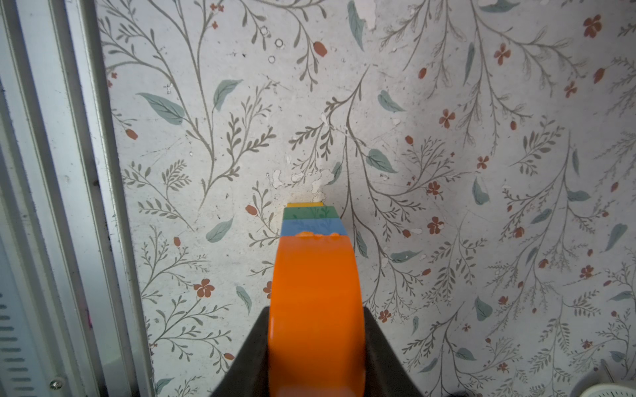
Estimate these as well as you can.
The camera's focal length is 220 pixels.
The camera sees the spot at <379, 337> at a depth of 7 cm.
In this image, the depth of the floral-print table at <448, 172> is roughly 21 cm.
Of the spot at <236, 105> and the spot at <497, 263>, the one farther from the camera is the spot at <497, 263>.
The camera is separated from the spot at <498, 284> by 24 cm.
